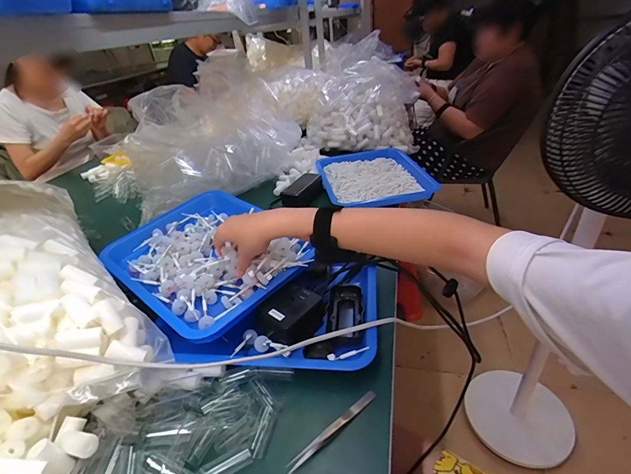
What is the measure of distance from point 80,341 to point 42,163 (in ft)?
4.374

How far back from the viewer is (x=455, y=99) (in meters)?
1.914

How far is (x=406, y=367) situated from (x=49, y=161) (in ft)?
5.325

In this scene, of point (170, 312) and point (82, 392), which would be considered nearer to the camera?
point (82, 392)

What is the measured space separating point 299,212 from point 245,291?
0.514 ft

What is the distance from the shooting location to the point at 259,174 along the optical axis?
97.2 cm

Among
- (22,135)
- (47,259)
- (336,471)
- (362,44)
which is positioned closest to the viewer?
(336,471)

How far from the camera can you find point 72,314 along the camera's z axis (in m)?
0.385

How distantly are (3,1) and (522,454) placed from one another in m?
1.420

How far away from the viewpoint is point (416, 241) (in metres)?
0.383

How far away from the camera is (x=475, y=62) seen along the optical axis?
5.342 feet

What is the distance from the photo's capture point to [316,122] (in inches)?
46.67

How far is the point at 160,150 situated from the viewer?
2.912 ft

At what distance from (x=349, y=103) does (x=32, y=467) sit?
109.9cm

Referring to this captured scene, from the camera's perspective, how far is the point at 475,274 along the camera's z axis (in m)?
0.352

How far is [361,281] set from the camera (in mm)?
568

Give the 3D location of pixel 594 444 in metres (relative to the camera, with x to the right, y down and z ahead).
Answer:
(0.817, 0.607, 1.008)

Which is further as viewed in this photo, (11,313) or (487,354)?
(487,354)

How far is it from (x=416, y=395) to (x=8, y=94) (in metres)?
1.885

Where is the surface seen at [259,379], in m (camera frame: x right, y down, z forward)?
(-0.072, 0.182, 0.442)

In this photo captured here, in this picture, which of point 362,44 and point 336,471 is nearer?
point 336,471

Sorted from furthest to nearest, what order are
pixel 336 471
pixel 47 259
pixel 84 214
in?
pixel 84 214
pixel 47 259
pixel 336 471

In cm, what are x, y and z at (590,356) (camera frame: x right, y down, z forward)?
(21.8, 9.4, 27.2)
